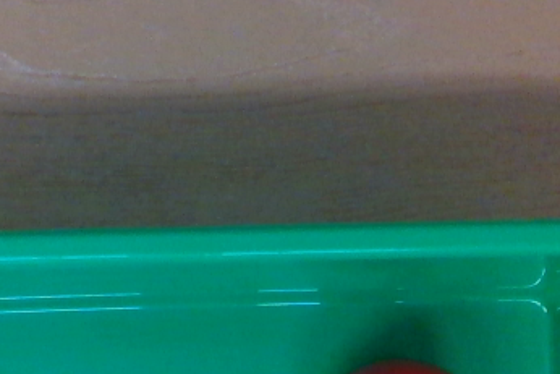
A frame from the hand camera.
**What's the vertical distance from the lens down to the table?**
0.483 m

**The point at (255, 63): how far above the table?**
0.000 m

